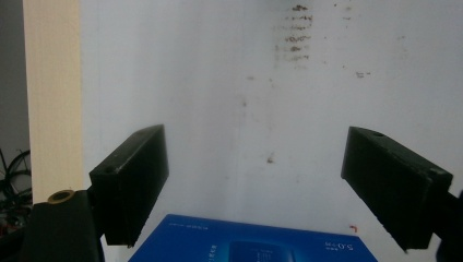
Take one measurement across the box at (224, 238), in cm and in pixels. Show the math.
True size ≈ 24.8 cm
Endpoints: (147, 238), (358, 238)
Size in pixels = 358 - 147 = 211 px
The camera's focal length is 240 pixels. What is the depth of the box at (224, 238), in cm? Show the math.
Depth = focal length × true size / size in pixels = 240 × 24.8 / 211 = 28.2 cm
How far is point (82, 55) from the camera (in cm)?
29.5
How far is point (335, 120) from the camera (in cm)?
28.0
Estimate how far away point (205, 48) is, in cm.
28.2
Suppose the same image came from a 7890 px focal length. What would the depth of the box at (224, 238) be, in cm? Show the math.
Depth = focal length × true size / size in pixels = 7890 × 24.8 / 211 = 927.4 cm
